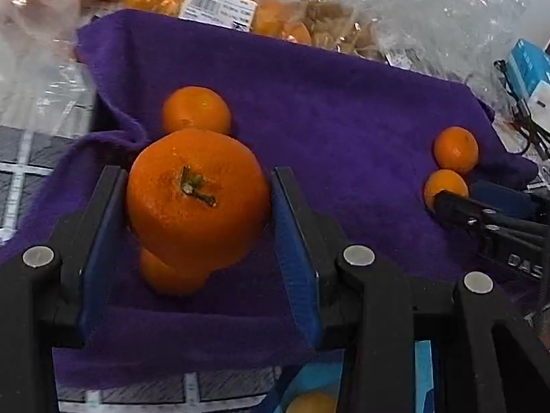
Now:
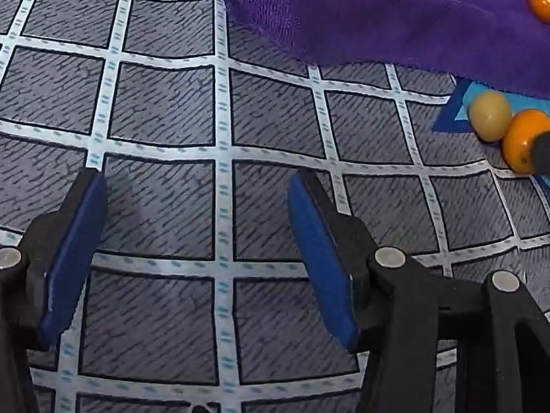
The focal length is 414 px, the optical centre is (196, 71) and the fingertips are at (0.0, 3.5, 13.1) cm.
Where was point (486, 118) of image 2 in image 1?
out of view
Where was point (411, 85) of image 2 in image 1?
[214, 392]
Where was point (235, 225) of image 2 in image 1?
out of view
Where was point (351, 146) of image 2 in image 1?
out of view
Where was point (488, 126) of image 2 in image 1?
out of view
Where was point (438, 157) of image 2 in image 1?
out of view
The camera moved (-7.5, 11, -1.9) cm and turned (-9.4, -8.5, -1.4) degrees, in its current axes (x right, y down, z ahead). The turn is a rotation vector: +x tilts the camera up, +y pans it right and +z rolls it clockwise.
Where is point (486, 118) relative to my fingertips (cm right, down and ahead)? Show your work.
Match in image 1: out of view, so can't triangulate
Depth by eye ≈ 15.7 cm
Right of the camera ≈ 13.5 cm
Down from the camera ≈ 2.2 cm
From the fingertips = (right, down, depth) − fingertips = (13.5, 2.2, 15.7) − (0.0, 3.5, 13.1) = (13.5, -1.3, 2.6) cm
Between the fingers? no
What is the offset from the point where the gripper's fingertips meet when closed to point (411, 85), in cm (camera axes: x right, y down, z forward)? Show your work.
Match in image 1: (214, 392)
Lens distortion: too large to triangulate
Depth by eye ≈ 17.9 cm
Right of the camera ≈ 10.2 cm
Down from the camera ≈ 0.6 cm
From the fingertips = (right, down, depth) − fingertips = (10.2, 0.6, 17.9) − (0.0, 3.5, 13.1) = (10.2, -2.9, 4.8) cm
Between the fingers? no
